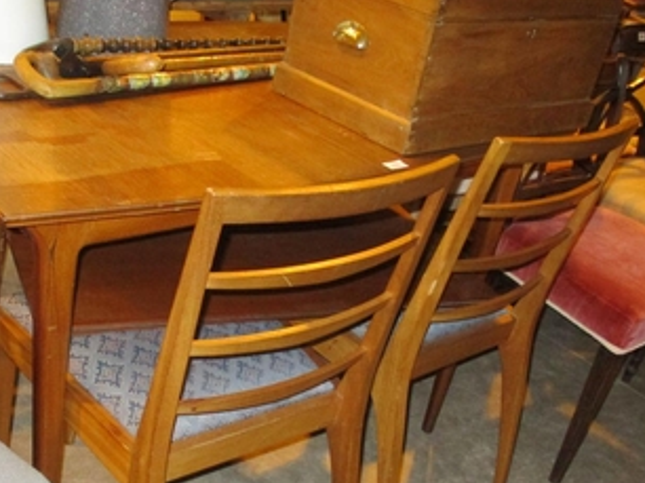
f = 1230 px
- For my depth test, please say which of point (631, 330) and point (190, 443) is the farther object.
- Point (631, 330) is more distant.
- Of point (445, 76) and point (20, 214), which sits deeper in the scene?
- Looks like point (445, 76).
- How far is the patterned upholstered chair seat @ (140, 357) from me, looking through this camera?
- 2.00 metres, roughly.
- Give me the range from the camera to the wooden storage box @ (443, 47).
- The depth is 1.97 metres.
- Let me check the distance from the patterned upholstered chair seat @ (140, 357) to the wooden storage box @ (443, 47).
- About 0.70 metres apart.
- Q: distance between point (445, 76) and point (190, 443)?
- ~0.73 metres
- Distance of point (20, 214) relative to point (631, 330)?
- Around 1.28 metres.
